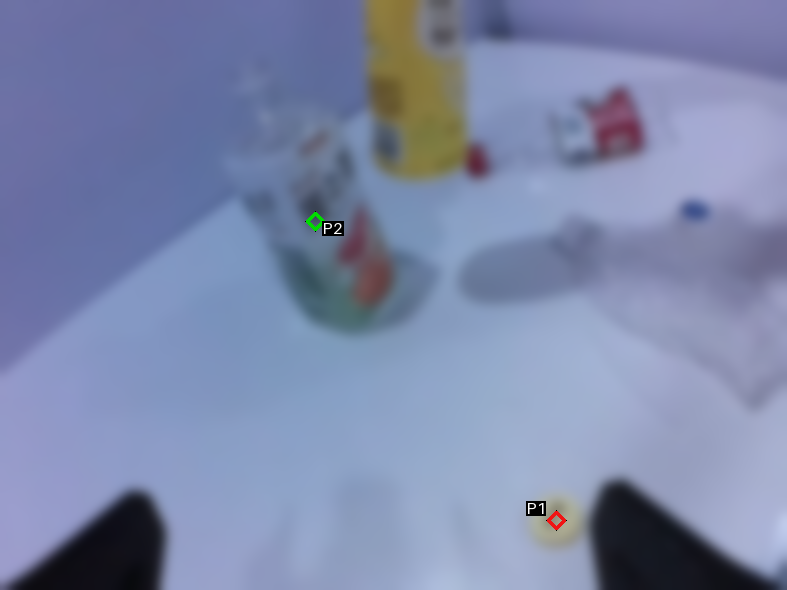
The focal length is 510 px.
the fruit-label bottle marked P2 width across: 0.09 m
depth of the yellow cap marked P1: 0.24 m
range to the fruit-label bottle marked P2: 0.36 m
